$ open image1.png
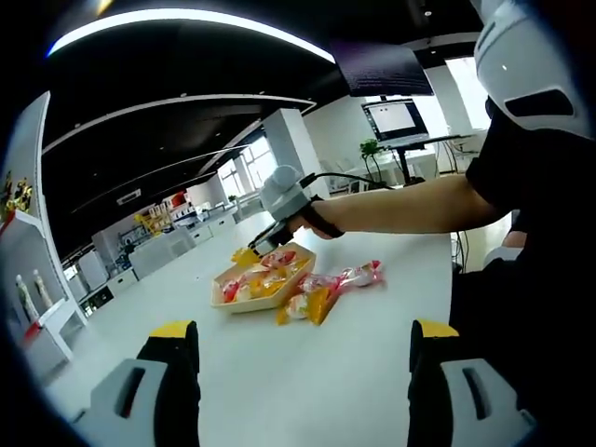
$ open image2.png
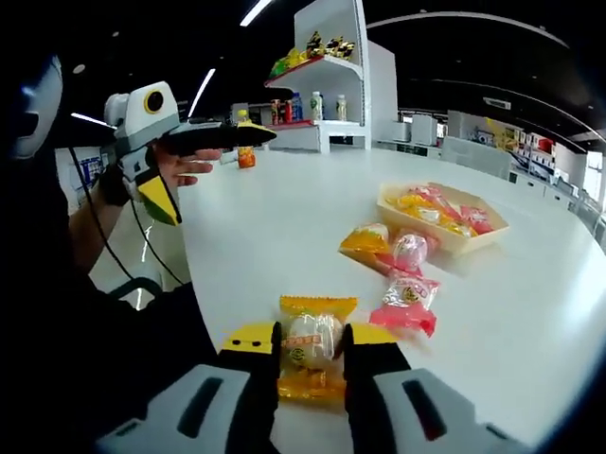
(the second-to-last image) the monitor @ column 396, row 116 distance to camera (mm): 825
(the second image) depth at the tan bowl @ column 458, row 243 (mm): 161
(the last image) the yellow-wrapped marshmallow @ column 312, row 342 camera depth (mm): 90
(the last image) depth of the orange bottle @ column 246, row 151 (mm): 655
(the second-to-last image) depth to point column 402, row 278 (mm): 235
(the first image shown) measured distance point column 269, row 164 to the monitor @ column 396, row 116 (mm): 4786
